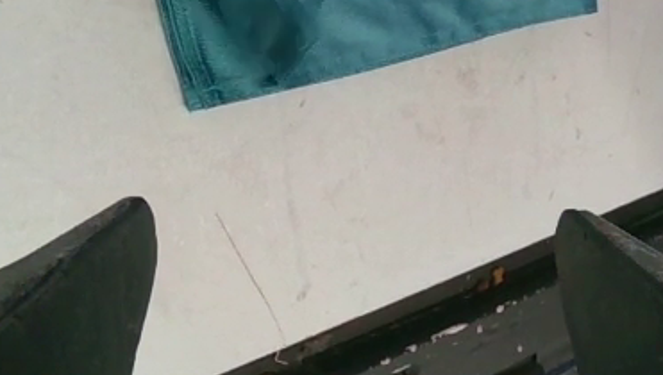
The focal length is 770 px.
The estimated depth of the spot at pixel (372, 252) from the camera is 382 mm.
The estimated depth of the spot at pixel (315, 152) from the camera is 351 mm.
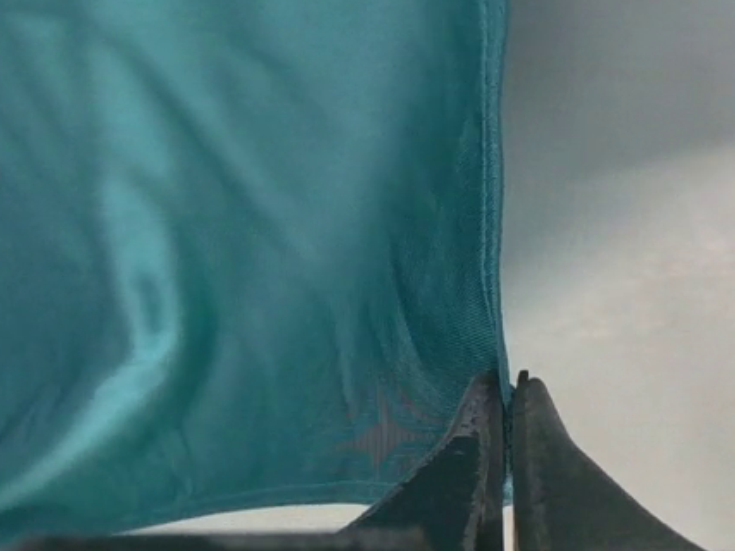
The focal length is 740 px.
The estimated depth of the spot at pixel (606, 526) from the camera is 73 mm.
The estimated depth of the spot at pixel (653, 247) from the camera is 173 mm.
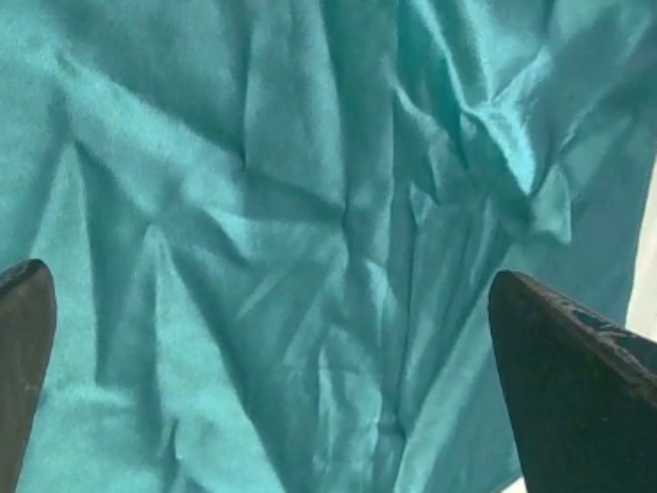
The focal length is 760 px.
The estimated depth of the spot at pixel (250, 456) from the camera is 300 mm.
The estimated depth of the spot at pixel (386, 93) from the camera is 286 mm.
